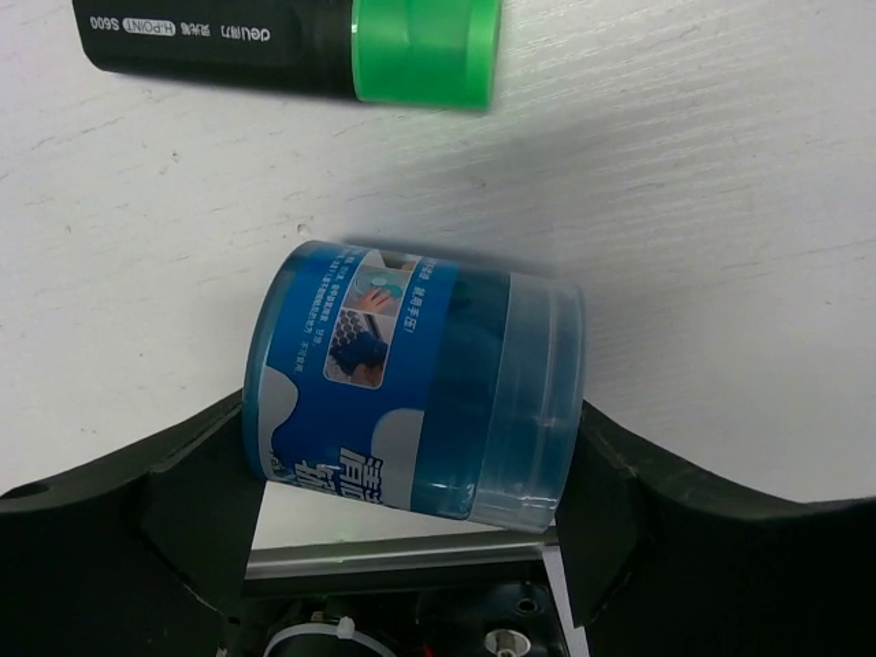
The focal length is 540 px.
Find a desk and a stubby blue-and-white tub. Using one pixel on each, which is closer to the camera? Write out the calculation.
Desk: pixel (712, 205), depth ≈ 14.1 cm
Stubby blue-and-white tub: pixel (411, 383), depth ≈ 10.8 cm
Compare the depths: 10.8 < 14.1
Closer: stubby blue-and-white tub
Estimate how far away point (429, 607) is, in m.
0.232
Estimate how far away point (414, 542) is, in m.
0.223
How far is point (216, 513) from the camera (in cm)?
10.6
